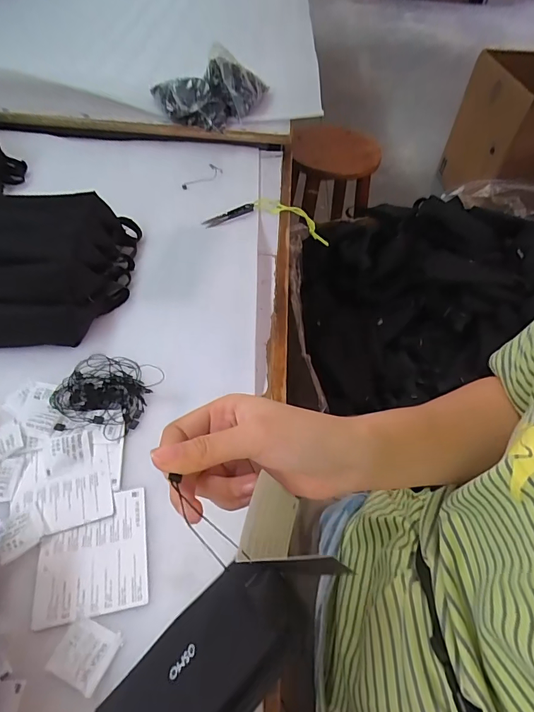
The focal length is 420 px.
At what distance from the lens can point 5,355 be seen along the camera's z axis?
48.8 centimetres

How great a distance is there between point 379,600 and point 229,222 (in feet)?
1.79

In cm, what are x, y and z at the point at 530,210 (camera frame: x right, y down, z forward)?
(64.2, -35.4, 102.3)

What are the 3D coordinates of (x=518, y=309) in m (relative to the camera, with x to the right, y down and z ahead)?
(0.519, -0.095, 0.864)

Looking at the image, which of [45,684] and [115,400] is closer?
[45,684]

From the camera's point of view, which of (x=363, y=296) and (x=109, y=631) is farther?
(x=363, y=296)

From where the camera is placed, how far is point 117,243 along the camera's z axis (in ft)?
1.98

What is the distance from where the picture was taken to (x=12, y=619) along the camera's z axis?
328 millimetres

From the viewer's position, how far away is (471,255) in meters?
0.89

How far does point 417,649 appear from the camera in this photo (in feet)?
0.90

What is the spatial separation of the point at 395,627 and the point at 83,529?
26.9 centimetres

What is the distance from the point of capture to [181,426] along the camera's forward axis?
10.14 inches

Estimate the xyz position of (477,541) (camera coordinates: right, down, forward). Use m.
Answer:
(0.138, 0.122, 0.276)

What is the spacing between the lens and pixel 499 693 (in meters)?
0.24

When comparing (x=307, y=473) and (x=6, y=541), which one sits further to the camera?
(x=6, y=541)

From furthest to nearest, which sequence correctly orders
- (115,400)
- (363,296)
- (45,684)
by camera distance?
(363,296) → (115,400) → (45,684)

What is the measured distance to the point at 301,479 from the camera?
0.25m

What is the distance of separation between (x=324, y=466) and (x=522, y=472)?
0.348 ft

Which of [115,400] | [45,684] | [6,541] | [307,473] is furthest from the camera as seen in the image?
[115,400]

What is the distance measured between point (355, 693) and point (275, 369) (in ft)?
1.02

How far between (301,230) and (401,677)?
852 millimetres

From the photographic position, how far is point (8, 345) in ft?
1.63

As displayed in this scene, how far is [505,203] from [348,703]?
1091 millimetres
